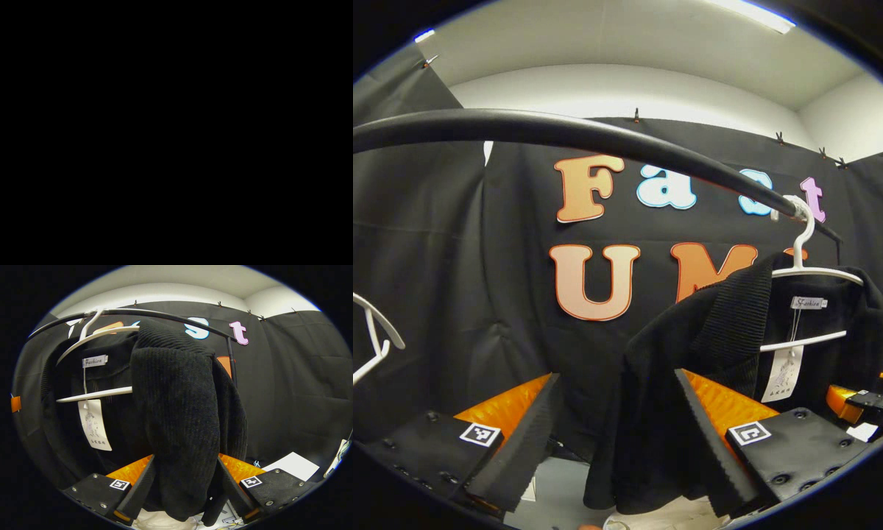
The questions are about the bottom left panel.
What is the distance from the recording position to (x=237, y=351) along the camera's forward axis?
86.7 cm

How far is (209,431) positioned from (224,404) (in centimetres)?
4.1

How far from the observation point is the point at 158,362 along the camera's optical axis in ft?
0.272

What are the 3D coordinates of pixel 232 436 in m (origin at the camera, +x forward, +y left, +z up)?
(0.125, -0.068, -0.054)

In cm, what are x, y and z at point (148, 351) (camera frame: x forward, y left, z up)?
(8.3, 2.2, 4.0)

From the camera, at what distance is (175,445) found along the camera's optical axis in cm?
9.3

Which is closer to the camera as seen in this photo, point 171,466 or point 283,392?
point 171,466

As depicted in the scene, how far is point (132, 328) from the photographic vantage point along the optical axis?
0.369 feet

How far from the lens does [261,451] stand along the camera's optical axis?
0.969 meters

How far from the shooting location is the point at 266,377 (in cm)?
90.0

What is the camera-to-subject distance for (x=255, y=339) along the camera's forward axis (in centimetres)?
86.9

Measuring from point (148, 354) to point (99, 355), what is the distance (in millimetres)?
106

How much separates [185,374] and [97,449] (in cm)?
20.9

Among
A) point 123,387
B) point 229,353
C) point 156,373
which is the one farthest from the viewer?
point 229,353

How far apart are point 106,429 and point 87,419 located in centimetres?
4.0

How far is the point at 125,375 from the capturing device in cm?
13.5

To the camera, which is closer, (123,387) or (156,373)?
(156,373)

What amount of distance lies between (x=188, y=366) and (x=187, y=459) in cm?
9.1

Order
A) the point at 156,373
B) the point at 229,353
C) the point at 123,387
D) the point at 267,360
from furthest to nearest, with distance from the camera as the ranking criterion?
the point at 267,360 > the point at 229,353 > the point at 123,387 > the point at 156,373

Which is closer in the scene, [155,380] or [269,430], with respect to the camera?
[155,380]

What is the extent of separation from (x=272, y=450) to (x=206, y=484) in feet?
5.398

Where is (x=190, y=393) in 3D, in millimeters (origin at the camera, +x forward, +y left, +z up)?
(88, -11, 3)

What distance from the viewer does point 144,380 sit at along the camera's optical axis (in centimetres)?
8.8
